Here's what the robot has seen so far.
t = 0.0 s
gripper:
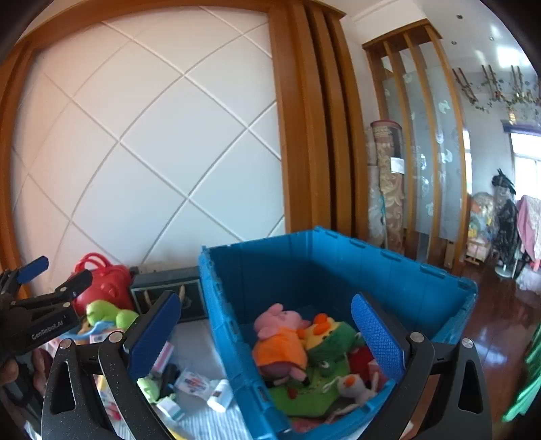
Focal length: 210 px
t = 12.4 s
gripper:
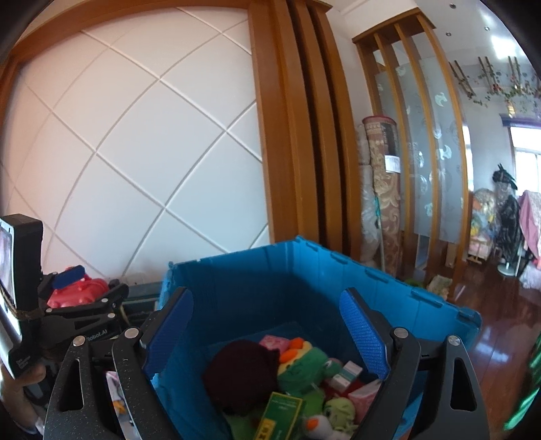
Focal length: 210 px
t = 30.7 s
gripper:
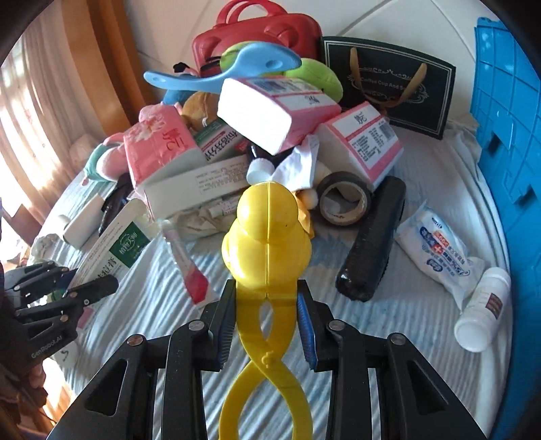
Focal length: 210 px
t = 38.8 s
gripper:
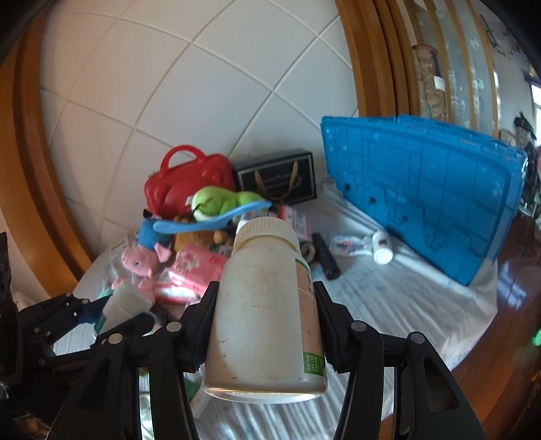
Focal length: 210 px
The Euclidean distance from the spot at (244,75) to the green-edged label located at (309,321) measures ninety-one centimetres.
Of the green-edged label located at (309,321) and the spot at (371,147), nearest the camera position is the green-edged label located at (309,321).
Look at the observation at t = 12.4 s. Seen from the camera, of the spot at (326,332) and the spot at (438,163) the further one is the spot at (438,163).
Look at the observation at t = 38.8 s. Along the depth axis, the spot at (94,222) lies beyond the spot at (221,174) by twelve centimetres.
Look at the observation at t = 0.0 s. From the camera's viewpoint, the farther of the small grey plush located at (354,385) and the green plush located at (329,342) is the green plush.
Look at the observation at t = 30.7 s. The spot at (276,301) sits ten centimetres from the camera.
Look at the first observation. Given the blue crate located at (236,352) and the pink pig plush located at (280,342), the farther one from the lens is the pink pig plush.
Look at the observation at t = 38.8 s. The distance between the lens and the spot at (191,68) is sixty centimetres.
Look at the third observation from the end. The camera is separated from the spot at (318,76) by seventy-seven centimetres.
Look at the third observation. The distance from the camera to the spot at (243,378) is nine centimetres.
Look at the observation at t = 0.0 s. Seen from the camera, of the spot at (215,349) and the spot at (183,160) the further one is the spot at (183,160).
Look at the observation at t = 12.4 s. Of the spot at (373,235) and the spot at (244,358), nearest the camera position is the spot at (244,358).
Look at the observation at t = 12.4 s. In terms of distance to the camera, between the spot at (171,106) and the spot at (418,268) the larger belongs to the spot at (418,268).
